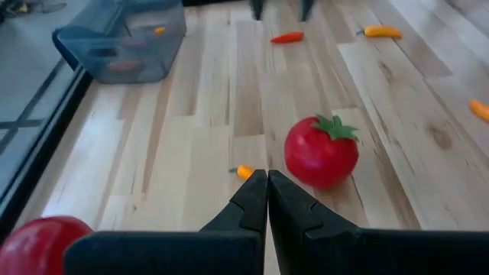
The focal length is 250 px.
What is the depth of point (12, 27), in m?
2.640
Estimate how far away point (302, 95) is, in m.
0.339
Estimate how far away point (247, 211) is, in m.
0.067
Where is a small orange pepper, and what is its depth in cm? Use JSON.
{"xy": [243, 170], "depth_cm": 26.5}
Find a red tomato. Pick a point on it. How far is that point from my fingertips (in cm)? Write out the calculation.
Where the fingertips would meet: pixel (269, 182), depth ≈ 11.0 cm
Red tomato: pixel (322, 150), depth ≈ 21.0 cm
Ahead = object depth - fingertip depth = 21.0 - 11.0 = 10.0 cm
Right of the fingertips ≈ 5.4 cm
Down from the fingertips ≈ -1.0 cm
Total distance = √(ahead² + right² + down²) = √(10.0² + 5.4² + (-1.0)²) = 11.4 cm
